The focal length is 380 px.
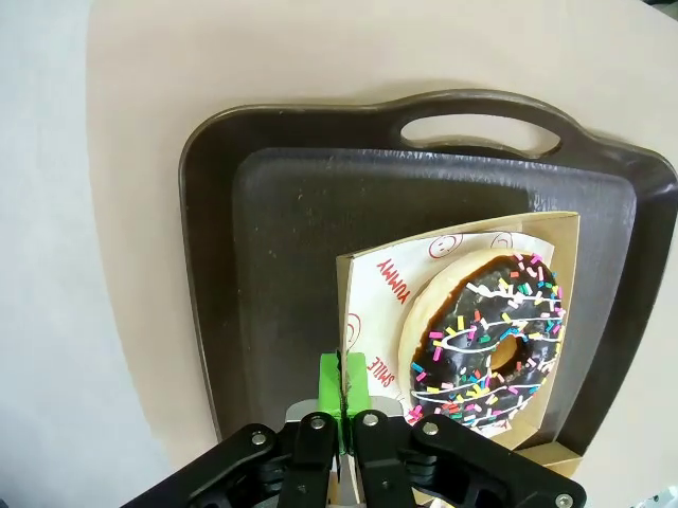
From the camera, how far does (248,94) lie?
0.579 ft

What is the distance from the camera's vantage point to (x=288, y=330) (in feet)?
0.721

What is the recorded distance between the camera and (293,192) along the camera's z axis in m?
0.191

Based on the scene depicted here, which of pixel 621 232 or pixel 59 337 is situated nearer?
pixel 621 232

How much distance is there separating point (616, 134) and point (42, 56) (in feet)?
1.160

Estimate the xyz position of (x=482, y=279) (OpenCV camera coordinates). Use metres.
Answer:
(0.058, 0.008, 0.148)

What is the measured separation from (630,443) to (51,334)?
0.550 meters

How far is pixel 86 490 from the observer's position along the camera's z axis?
11.89 inches

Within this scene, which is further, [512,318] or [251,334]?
[251,334]

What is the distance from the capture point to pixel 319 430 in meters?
0.098

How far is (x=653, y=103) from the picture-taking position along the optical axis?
0.568ft

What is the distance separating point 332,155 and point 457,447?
0.143 meters

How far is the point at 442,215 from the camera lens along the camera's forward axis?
0.647 feet

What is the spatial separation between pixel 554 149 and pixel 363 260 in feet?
0.407

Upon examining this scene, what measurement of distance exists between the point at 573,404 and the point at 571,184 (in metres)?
0.178

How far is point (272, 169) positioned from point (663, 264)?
246mm

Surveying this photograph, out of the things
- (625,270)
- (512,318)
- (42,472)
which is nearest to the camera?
(512,318)

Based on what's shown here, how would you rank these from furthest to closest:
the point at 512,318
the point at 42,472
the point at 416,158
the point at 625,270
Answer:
the point at 42,472 → the point at 625,270 → the point at 416,158 → the point at 512,318

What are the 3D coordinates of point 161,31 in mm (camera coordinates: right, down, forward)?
(-93, -120, 161)

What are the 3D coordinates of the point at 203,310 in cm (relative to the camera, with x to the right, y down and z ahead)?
(-7.0, 2.7, 19.2)

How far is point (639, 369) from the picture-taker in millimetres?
249

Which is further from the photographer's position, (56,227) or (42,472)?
(42,472)

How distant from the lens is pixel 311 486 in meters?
0.077
